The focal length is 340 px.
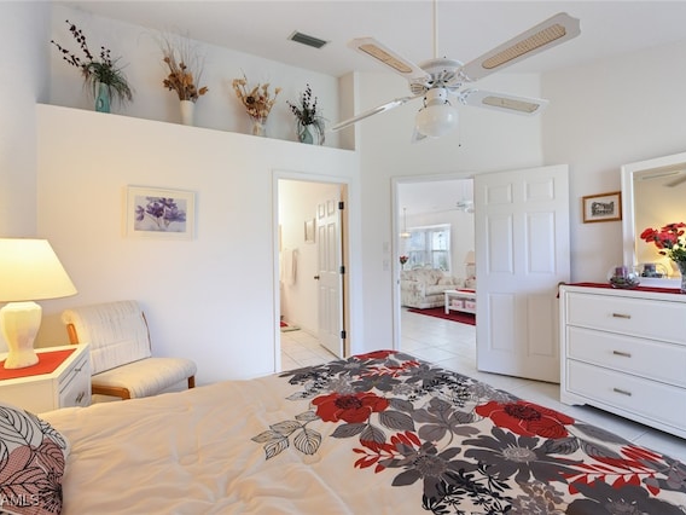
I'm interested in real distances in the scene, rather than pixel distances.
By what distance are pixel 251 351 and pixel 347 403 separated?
6.57 feet

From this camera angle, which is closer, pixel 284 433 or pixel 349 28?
pixel 284 433

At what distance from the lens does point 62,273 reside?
5.74ft

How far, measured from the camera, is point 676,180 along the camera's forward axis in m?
2.54

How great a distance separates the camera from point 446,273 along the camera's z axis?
9.24 m

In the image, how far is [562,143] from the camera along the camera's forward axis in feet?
10.5

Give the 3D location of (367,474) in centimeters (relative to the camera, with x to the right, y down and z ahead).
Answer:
(6, 57, 89)

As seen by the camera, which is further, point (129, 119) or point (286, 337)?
point (286, 337)

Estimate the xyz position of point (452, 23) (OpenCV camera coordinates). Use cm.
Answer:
(85, -182, 264)

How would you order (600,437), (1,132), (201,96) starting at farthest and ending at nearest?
(201,96)
(1,132)
(600,437)

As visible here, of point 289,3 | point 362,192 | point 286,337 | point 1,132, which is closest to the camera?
point 1,132

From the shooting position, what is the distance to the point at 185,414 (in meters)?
1.23

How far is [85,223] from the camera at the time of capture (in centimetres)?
244

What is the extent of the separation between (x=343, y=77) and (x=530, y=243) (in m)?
2.60

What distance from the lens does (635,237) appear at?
8.97 ft

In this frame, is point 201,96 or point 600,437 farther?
point 201,96

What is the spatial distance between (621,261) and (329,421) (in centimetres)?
298

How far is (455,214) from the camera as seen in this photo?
9290 mm

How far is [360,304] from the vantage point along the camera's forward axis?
3.67 meters

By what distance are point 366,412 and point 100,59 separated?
10.8 ft

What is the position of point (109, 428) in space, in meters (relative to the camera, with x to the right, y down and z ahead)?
(-0.77, 0.56, 1.11)

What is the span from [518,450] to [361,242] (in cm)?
282

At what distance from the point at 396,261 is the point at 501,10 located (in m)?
2.27
